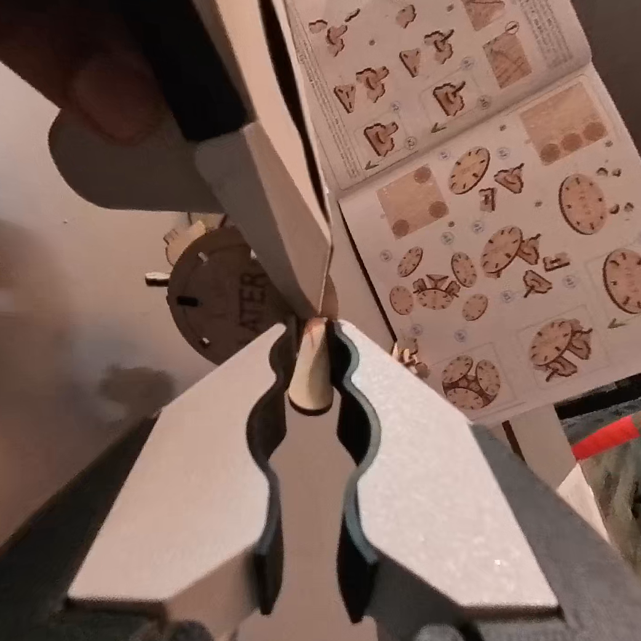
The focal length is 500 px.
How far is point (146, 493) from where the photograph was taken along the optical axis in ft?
0.249

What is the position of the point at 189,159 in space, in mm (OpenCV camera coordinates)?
(-29, -35, 116)

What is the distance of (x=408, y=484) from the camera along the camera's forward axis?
79 mm

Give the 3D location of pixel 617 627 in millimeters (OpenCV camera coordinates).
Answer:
(37, 38, 58)

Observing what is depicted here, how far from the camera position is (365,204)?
0.345 metres

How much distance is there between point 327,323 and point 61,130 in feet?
0.256

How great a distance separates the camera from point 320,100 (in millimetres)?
357

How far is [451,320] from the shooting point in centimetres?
32.5

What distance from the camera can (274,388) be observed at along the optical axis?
0.103m

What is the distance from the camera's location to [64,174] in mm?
124

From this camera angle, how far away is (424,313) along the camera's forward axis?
0.331 m

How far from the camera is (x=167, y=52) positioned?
0.088 metres

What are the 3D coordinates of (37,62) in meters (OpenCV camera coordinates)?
(-0.053, -0.047, 0.099)
